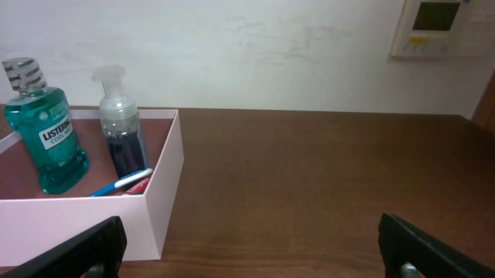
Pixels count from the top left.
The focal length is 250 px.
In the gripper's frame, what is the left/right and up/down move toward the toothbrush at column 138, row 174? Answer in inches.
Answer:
left by 5.7 / down by 4.4
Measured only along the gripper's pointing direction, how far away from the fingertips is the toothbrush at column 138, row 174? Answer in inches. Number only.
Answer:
8.3
